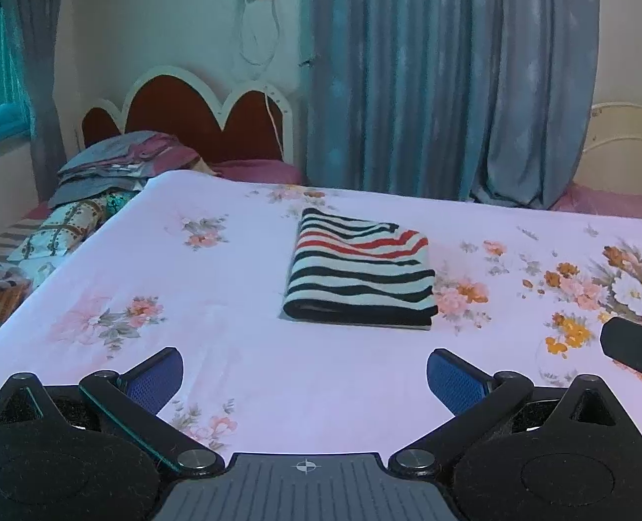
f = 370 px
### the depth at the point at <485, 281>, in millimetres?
Approximately 619 mm.

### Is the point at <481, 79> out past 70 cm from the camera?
Yes.

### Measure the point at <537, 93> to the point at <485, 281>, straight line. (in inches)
Approximately 57.3 in.

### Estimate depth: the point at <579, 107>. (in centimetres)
Approximately 146.4 cm.

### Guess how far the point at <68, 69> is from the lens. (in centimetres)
Approximately 176.0 cm.

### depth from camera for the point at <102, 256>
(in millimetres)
Approximately 626 mm.

